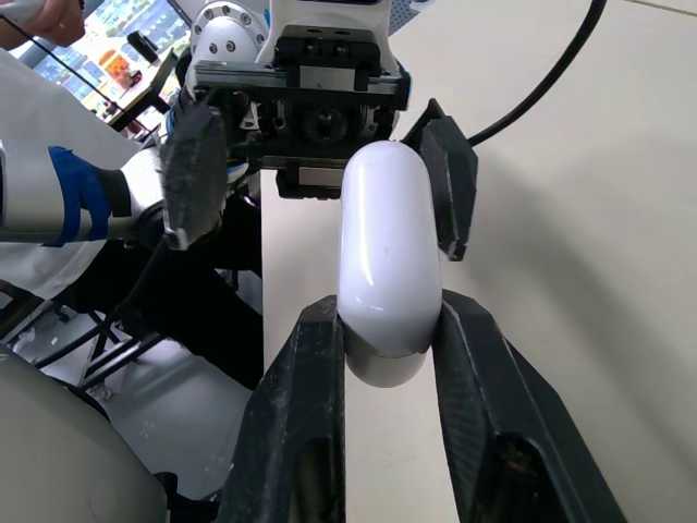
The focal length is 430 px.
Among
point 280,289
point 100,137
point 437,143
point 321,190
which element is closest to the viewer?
point 437,143

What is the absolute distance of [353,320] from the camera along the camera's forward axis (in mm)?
81

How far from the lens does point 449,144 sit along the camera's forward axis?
0.432ft

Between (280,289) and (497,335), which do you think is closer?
(497,335)

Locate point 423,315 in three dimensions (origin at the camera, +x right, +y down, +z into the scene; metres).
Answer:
(0.013, 0.009, 0.079)

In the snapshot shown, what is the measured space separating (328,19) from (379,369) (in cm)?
14.2

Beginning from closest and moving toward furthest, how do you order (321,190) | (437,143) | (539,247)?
(437,143) → (321,190) → (539,247)

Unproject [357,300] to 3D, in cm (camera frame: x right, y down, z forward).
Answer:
(0.1, 0.7, 8.1)

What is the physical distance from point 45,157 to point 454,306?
35.1cm

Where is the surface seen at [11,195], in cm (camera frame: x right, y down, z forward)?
(-23.9, -5.0, 29.1)

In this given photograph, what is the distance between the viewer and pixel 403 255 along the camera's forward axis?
0.082 metres

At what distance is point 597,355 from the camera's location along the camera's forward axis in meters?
0.203

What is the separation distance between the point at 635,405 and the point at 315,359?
0.586 ft

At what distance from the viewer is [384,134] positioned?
0.173 metres

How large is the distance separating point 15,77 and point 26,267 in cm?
32.3

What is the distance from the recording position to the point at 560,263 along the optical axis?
0.804 ft

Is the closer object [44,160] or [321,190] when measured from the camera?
[321,190]

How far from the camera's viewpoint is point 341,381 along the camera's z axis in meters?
0.066

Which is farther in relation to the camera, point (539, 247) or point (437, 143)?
point (539, 247)

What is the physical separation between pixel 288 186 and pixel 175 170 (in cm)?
7.7

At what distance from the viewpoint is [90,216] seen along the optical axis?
0.329 m

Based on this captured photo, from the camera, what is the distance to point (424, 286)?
80 millimetres
